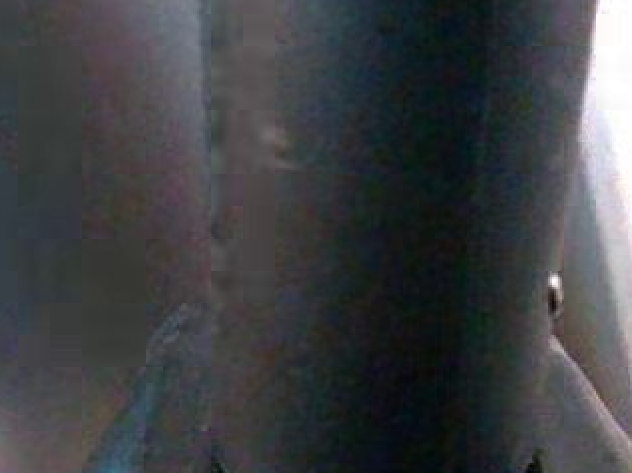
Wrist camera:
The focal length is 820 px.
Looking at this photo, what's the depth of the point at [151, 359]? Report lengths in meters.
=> ~0.073 meters
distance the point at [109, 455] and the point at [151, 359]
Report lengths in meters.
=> ~0.011 meters
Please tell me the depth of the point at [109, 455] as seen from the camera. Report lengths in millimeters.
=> ~64 millimeters
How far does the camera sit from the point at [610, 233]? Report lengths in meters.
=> ~0.519 meters
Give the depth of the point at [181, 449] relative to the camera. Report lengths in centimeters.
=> ~6.2 centimeters
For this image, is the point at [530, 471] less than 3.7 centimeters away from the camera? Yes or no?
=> no
